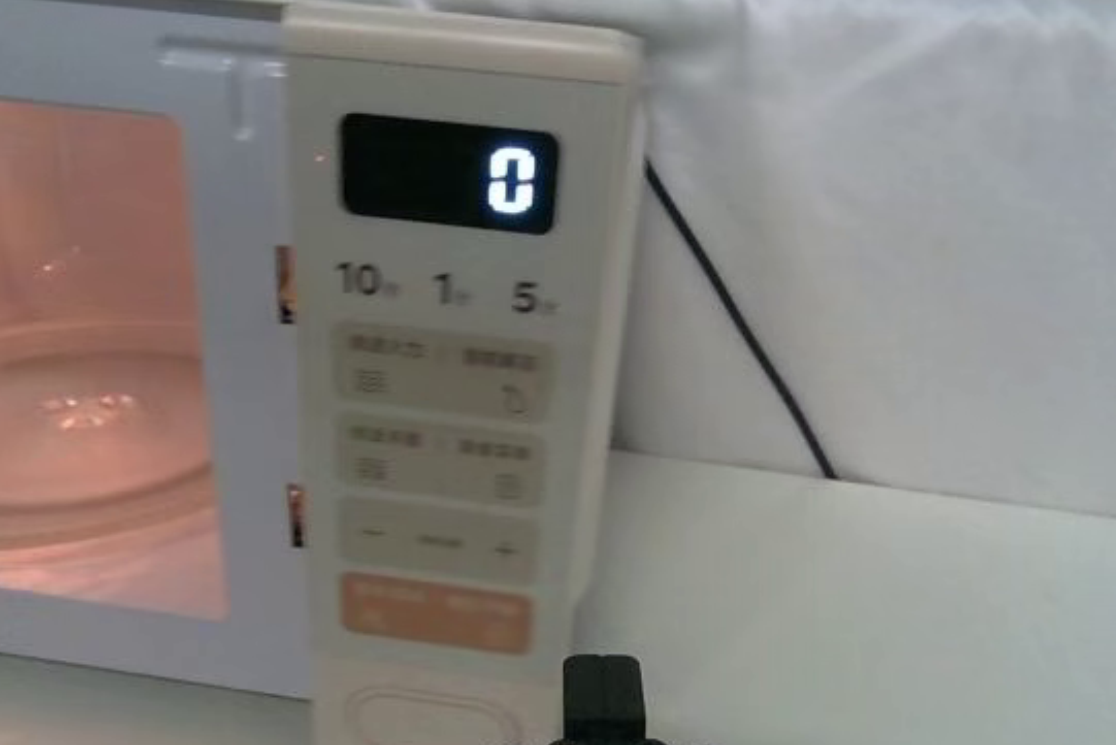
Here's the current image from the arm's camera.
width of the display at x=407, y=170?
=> around 23 mm
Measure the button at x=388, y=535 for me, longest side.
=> around 57 mm
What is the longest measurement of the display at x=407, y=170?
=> around 51 mm
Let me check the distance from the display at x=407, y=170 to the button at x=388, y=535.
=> around 103 mm
